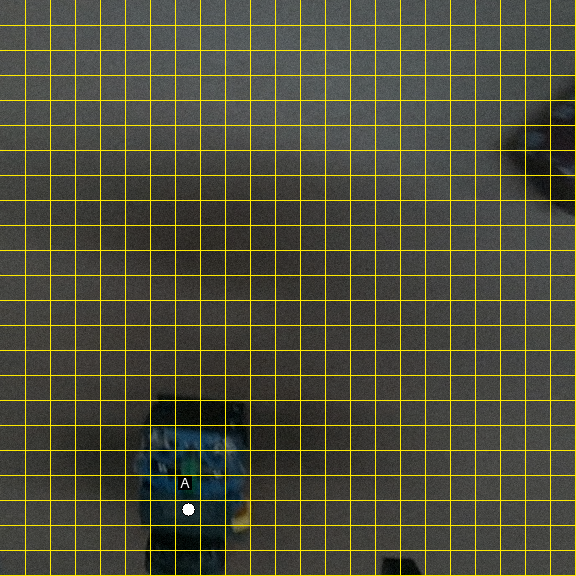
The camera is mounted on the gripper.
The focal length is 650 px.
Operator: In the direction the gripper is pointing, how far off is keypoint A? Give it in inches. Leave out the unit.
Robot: 2.0
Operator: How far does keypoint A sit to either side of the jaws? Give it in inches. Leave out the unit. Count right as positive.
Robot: -0.2
